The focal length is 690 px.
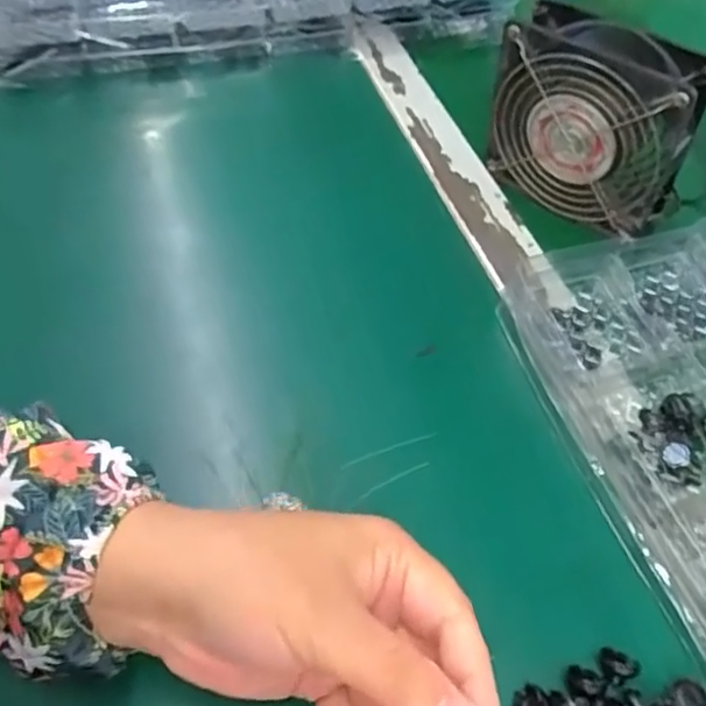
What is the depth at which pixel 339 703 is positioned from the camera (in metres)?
0.248

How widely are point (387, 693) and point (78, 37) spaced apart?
51.3cm

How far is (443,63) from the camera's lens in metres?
0.588

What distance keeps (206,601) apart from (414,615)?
0.067m

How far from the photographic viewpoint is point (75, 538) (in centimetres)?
23.6

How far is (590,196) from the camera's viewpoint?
17.13 inches

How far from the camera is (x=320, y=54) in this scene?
55.5 cm

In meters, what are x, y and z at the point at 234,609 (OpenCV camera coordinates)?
(-0.035, 0.077, 0.215)

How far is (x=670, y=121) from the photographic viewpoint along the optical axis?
37.1 centimetres

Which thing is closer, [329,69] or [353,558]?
[353,558]

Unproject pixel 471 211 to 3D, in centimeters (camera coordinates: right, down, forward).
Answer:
(8.0, -9.5, 45.5)

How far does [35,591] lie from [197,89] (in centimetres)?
43.2

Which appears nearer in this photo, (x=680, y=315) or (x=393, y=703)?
(x=393, y=703)

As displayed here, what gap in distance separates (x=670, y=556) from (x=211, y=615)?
215mm

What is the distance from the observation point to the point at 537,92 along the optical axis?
1.365 feet

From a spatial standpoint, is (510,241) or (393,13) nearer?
(510,241)

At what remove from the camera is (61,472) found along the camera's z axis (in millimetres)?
255

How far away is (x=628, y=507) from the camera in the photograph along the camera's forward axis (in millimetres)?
336

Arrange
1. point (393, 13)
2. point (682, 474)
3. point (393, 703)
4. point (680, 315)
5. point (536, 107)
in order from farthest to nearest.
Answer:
point (393, 13)
point (536, 107)
point (680, 315)
point (682, 474)
point (393, 703)

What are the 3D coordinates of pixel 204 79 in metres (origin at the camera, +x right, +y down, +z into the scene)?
(-0.121, -0.224, 0.554)

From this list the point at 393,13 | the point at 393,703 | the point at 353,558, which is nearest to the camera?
the point at 393,703

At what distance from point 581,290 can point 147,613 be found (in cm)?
27.5
